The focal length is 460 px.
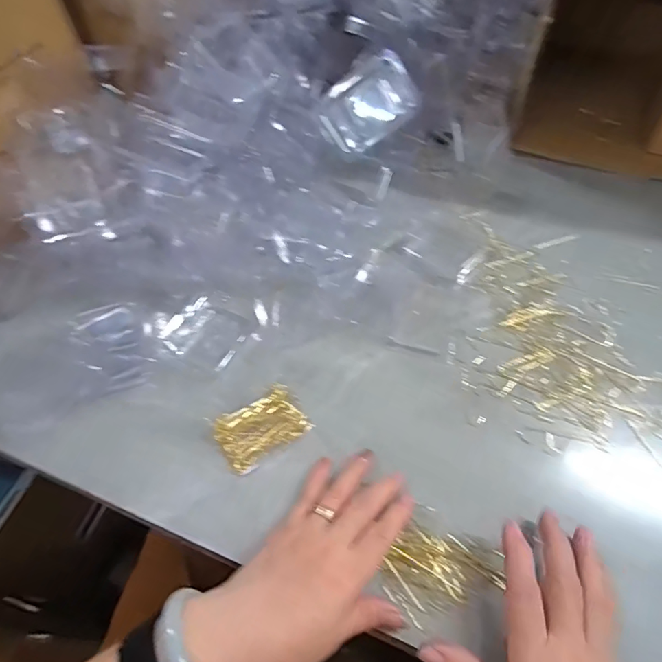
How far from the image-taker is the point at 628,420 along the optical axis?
0.396m

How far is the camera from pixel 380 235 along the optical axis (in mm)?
510

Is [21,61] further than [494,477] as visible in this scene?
Yes

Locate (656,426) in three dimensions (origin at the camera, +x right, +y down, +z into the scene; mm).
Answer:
(272, 80, 390)

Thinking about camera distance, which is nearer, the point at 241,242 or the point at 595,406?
the point at 595,406

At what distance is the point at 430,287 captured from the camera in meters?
0.470

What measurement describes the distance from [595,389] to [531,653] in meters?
0.221

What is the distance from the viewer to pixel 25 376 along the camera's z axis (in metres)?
0.409

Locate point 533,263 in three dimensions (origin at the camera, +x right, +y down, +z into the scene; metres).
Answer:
(0.214, -0.072, 0.485)

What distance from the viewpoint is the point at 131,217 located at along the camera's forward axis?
1.525 ft

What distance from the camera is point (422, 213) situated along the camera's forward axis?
54.0cm

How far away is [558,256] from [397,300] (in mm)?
188

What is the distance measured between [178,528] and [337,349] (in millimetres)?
195

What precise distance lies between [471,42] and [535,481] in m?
0.519

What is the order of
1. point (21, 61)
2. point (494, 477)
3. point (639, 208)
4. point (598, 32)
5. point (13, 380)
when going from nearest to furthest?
1. point (494, 477)
2. point (13, 380)
3. point (21, 61)
4. point (639, 208)
5. point (598, 32)

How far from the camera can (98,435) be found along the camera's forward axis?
392 mm

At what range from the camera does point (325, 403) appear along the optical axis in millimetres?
402

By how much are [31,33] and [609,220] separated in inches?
25.55

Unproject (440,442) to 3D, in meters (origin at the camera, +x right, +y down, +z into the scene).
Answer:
(0.090, 0.092, 0.385)

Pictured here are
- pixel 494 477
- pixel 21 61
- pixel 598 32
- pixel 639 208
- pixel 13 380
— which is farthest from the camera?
pixel 598 32

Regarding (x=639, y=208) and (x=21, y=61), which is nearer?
(x=21, y=61)

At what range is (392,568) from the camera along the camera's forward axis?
330 millimetres
